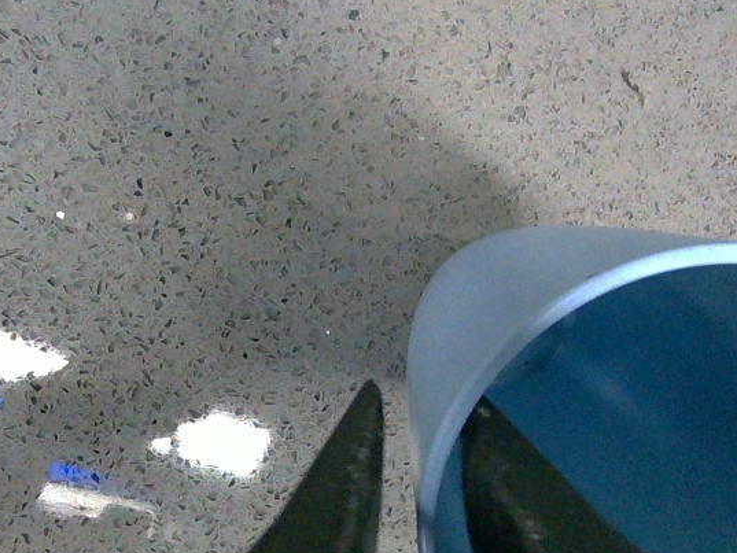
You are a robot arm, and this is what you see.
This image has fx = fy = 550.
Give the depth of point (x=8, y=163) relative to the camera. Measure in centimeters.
13.1
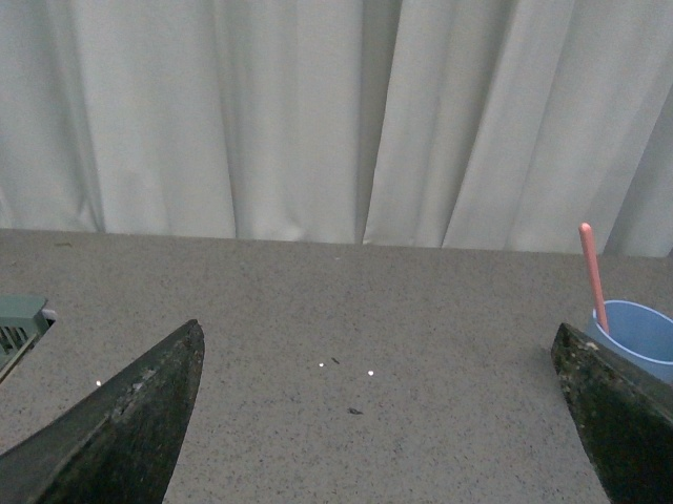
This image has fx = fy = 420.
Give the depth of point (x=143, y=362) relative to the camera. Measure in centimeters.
8.1
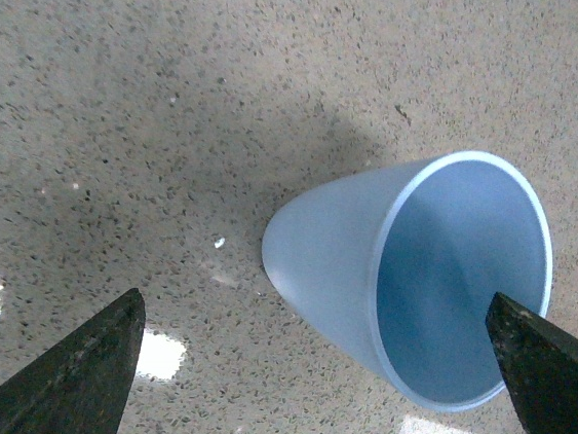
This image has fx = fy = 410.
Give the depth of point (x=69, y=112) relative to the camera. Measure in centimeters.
16.3
